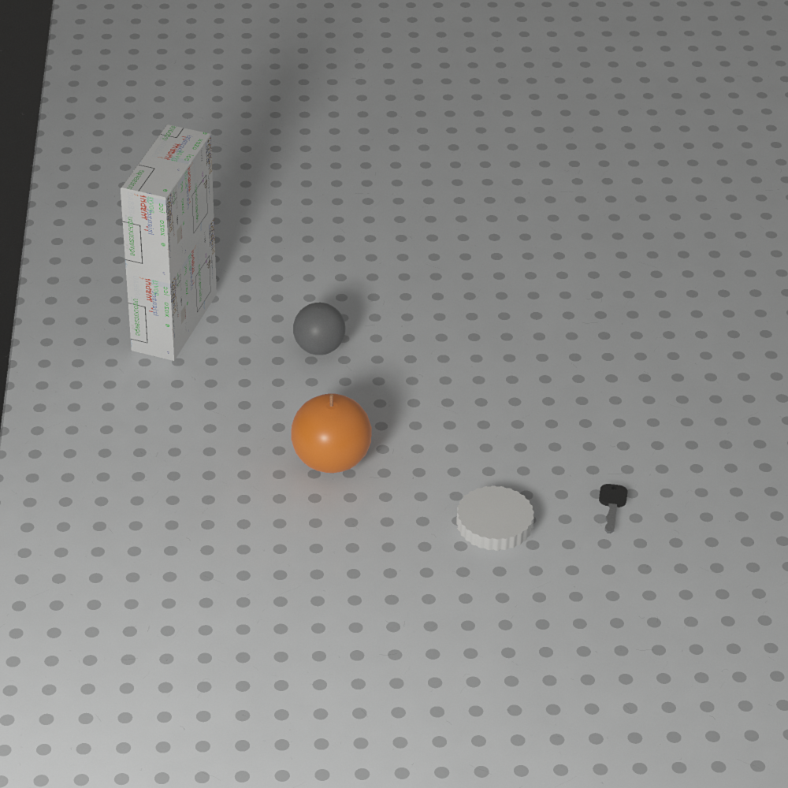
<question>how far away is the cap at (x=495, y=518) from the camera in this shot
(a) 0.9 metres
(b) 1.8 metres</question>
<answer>b</answer>
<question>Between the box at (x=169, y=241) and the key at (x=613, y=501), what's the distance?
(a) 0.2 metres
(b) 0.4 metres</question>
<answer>b</answer>
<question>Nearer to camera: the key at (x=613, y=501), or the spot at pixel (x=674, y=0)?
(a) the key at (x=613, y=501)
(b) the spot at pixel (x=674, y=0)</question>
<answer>a</answer>
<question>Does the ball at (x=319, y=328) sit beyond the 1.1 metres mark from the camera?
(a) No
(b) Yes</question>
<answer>b</answer>
